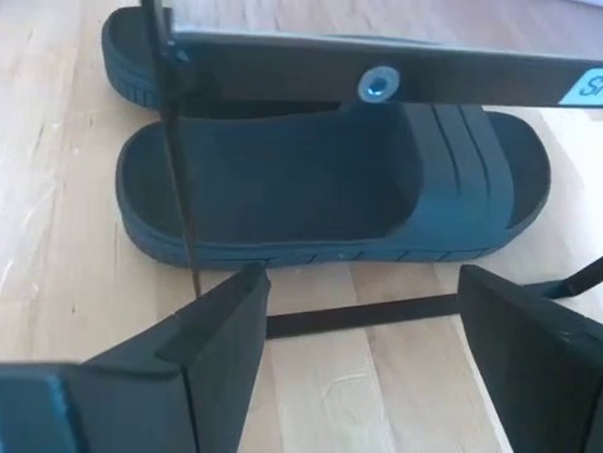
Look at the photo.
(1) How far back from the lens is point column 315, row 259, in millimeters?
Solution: 198
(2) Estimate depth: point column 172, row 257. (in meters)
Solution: 0.182
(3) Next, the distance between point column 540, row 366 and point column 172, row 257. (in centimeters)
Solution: 15.0
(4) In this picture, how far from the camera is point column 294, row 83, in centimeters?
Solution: 7.0
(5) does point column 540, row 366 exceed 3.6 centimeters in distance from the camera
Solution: yes
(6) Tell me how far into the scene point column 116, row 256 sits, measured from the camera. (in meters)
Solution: 0.199
